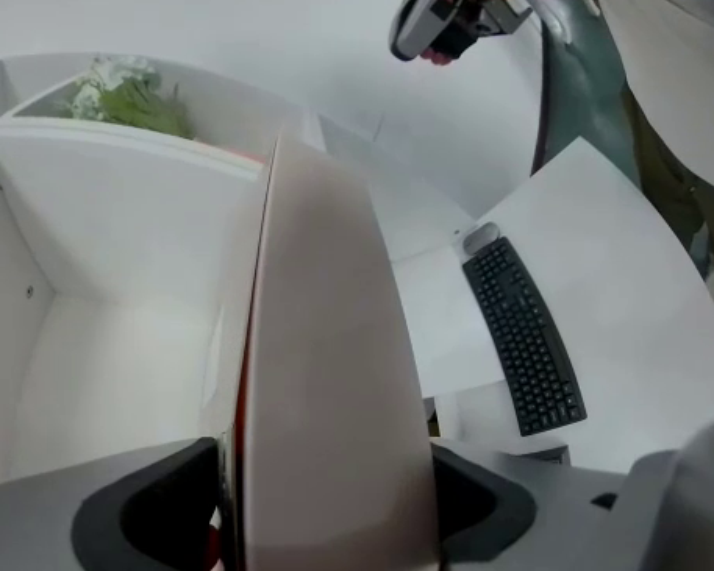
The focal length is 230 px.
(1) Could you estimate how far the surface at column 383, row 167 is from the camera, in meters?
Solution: 0.484 m
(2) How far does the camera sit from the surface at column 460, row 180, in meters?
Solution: 0.872 m
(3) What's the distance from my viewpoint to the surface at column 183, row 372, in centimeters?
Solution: 23.5 cm
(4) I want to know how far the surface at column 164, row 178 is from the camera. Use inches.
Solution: 5.3 in
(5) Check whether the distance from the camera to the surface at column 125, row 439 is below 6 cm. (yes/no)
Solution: No
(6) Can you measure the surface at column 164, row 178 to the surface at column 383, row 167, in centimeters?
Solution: 43.1 cm
